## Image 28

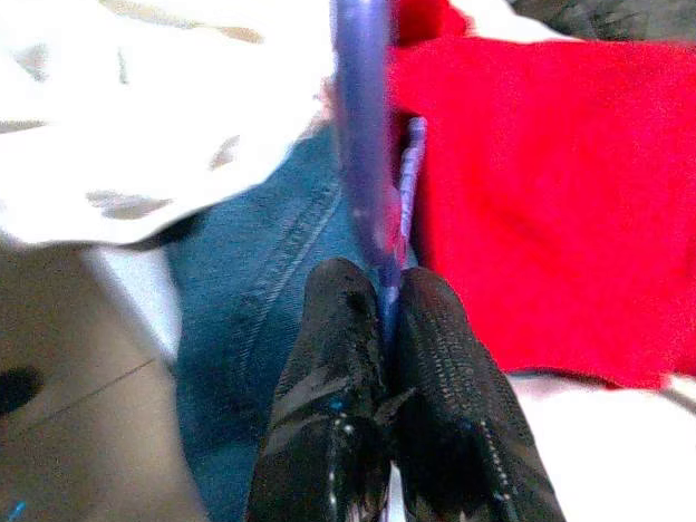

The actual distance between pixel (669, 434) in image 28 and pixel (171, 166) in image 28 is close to 9.8 inches.
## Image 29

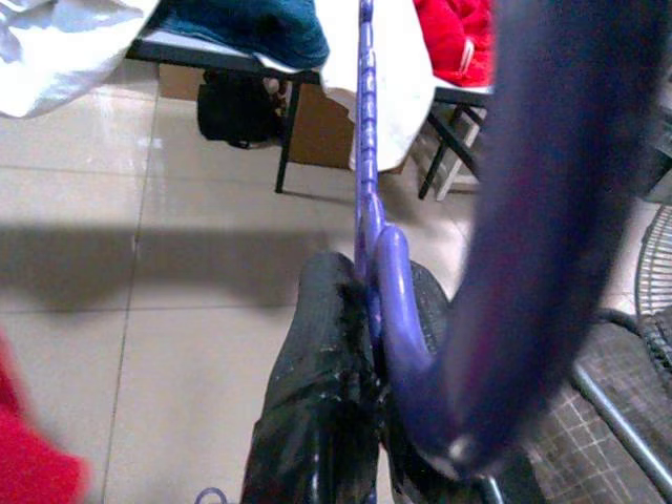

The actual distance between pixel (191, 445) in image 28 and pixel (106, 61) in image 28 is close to 6.7 inches.
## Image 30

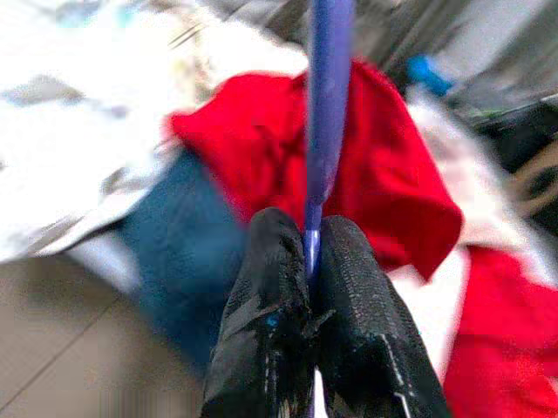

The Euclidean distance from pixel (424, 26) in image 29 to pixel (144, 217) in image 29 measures 36.3 inches.
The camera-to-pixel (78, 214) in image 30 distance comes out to 9.4 inches.
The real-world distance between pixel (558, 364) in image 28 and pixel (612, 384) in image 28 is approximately 1.2 inches.
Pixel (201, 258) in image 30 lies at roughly 8.3 inches from the camera.
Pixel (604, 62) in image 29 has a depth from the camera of 1.4 inches.
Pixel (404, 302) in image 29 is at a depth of 2.6 inches.
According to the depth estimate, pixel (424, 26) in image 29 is 21.2 inches from the camera.
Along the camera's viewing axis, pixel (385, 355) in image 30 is 2.2 inches out.
